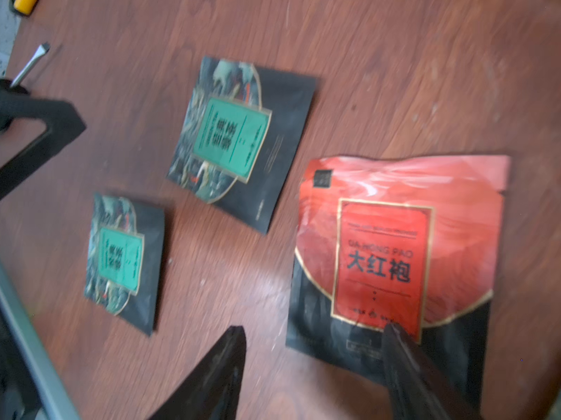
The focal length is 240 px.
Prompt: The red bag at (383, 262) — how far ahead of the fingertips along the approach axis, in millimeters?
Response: Something like 17 mm.

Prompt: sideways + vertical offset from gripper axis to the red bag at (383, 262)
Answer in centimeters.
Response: Move 2.8 cm to the right and 2.4 cm up.

